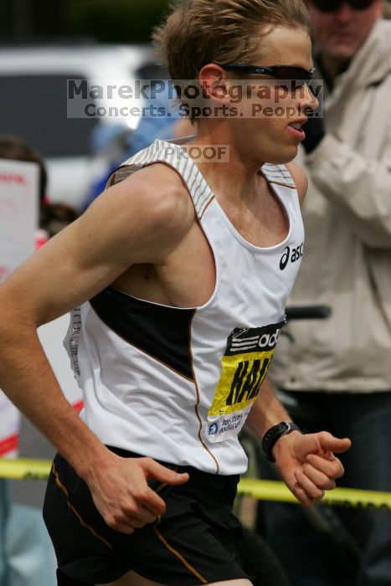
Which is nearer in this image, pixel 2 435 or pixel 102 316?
pixel 102 316

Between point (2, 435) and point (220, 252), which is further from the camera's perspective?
point (2, 435)

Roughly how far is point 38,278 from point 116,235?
7.6 inches

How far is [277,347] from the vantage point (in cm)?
893

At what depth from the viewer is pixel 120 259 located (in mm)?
5148

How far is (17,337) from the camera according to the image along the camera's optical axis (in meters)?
5.09

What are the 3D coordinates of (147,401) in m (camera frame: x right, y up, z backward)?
(-0.11, -0.25, -5.39)

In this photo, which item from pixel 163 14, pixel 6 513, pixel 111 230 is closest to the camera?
pixel 111 230

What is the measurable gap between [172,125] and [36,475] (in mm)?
4326

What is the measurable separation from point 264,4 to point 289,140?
0.32m

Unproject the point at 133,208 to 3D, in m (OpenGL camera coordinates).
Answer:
(-0.13, 0.18, -5.07)

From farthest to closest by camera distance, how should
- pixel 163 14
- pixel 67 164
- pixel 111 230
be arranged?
pixel 67 164 > pixel 163 14 > pixel 111 230

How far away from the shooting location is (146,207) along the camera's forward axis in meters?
5.08

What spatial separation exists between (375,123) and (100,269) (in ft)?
11.7

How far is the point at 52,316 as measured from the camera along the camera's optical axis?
5.19 metres

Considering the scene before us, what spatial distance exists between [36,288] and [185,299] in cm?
38

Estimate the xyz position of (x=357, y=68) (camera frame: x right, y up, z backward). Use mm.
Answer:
(593, 826, -8703)

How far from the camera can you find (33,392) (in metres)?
5.14

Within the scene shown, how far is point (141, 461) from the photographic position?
5098 mm

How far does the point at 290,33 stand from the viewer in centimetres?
557

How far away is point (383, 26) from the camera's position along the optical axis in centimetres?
893

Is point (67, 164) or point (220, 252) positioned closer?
point (220, 252)

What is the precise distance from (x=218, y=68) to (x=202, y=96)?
0.15 metres
